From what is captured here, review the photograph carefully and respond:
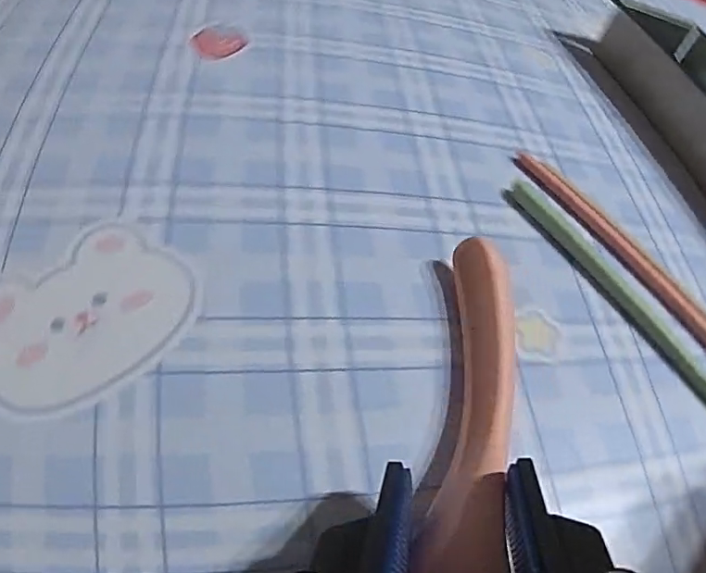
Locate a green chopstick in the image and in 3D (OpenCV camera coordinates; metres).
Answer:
(604, 284), at (0.091, -0.002, 0.194)

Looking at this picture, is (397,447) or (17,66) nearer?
(397,447)

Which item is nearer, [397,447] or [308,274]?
[397,447]

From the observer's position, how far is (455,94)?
245mm

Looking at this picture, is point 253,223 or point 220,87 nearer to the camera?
point 253,223

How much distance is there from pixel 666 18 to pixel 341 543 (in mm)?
375

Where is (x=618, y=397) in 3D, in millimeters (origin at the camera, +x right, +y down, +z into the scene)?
(85, 35, 167)

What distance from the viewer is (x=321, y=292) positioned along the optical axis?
6.52 inches

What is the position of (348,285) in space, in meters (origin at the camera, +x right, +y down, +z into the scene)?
(-0.001, 0.000, 0.169)

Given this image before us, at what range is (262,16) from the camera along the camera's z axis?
25.1 centimetres

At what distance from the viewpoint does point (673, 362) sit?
182mm

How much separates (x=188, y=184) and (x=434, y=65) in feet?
0.45

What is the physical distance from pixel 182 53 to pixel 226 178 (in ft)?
0.26

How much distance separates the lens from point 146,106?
197 mm

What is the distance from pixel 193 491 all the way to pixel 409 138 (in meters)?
0.15

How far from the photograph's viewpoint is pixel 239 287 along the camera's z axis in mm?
161

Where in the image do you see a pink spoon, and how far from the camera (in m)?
[479, 322], 0.155 m

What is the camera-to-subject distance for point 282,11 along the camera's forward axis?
0.843 ft

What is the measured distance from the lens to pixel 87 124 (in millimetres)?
186
